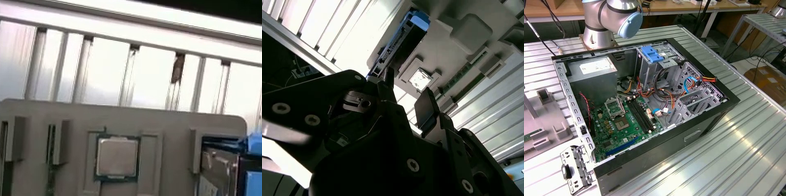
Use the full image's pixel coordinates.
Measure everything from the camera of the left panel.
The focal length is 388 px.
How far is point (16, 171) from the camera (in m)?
0.316
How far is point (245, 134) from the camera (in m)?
0.330
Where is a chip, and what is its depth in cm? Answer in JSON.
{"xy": [116, 157], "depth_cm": 31.3}
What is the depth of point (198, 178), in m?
0.311
